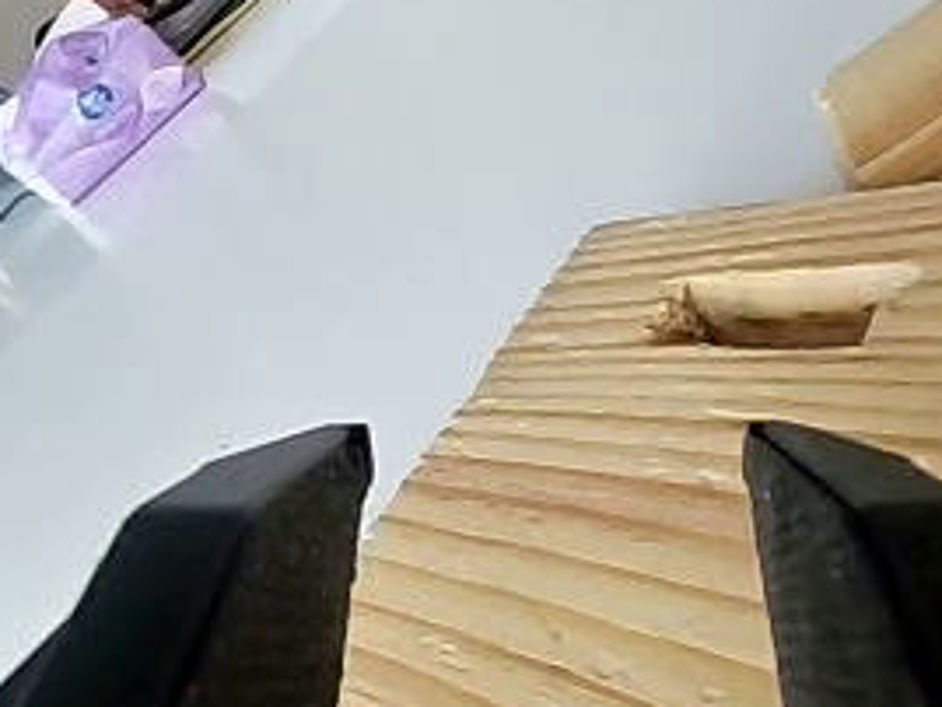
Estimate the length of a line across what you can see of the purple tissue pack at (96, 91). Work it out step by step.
Actual size ≈ 12.4 cm
Edge pixels: (14, 175), (155, 33)
Size in the image = √((155 - 14)² + (175 - 33)²) = 200 px
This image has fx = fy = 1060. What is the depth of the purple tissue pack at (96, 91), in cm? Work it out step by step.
Distance from the camera = focal length · actual size / size in the image = 1060 · 12.4 / 200 = 65.7 cm
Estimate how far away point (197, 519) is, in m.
0.076
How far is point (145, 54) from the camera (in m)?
0.667
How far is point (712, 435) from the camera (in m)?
0.129
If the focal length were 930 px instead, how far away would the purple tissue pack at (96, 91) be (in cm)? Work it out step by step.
Distance from the camera = focal length · actual size / size in the image = 930 · 12.4 / 200 = 57.7 cm
